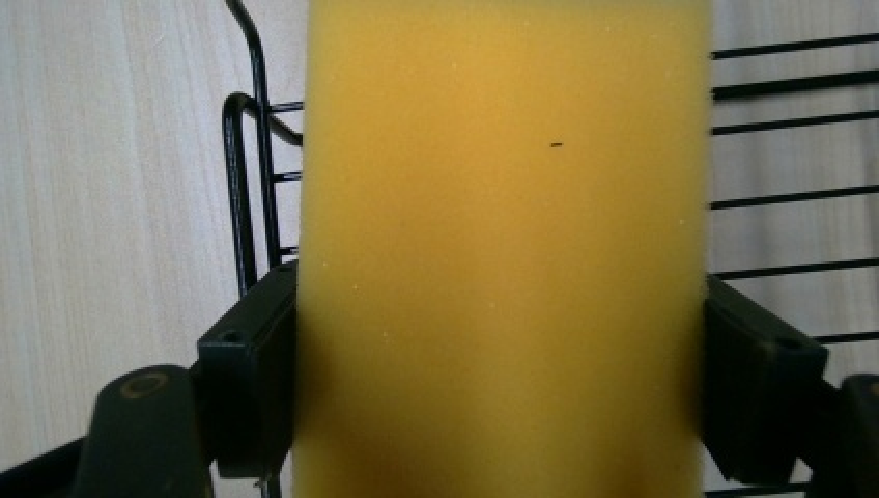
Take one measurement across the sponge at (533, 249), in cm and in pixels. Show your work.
Real size ≈ 6.3 cm
Opposite edges: (301, 249), (703, 249)
Size in the image = 703 - 301 = 402 px
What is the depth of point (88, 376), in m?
0.15
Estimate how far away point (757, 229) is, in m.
0.14
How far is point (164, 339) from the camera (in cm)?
14.8
